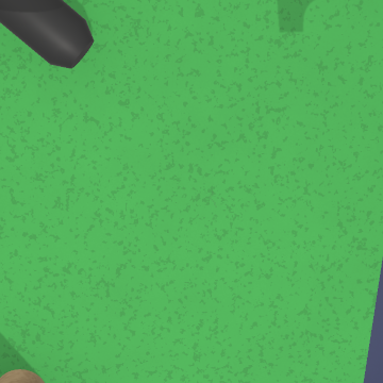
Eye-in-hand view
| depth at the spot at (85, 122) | 23.7 cm |
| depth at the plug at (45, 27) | 20.8 cm |
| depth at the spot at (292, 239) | 25.1 cm |
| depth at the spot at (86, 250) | 24.8 cm |
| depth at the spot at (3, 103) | 23.4 cm |
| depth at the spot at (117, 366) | 26.0 cm |
